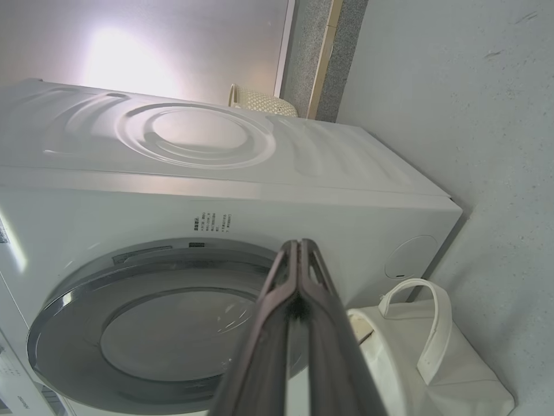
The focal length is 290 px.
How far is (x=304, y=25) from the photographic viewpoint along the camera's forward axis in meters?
1.02

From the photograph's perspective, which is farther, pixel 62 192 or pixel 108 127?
pixel 108 127

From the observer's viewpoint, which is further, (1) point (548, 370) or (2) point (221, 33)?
(2) point (221, 33)

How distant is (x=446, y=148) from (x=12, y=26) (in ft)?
4.62

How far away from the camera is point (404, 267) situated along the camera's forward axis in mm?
539

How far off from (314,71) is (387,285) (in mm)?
758

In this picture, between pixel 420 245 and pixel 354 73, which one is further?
pixel 354 73

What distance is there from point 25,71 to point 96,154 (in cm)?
103.5

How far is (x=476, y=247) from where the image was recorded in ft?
1.58

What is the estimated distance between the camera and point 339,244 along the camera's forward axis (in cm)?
47.1

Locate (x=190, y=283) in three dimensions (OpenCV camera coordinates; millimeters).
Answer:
(-121, 106, 410)

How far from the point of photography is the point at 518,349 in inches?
15.78

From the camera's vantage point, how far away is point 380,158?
623 millimetres

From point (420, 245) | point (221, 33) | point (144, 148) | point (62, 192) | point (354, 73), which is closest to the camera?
point (62, 192)

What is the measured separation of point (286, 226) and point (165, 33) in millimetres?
1036

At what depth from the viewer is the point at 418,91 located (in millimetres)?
644

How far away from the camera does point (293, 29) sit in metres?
1.11

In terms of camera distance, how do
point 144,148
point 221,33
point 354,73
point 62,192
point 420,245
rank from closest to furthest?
point 62,192
point 144,148
point 420,245
point 354,73
point 221,33

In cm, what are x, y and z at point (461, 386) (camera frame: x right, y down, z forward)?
(26.6, 25.8, 38.3)

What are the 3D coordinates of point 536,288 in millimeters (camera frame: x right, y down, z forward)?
(385, 119, 382)

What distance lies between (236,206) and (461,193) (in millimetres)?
430

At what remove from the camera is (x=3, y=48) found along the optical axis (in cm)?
99.7

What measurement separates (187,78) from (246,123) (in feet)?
2.42
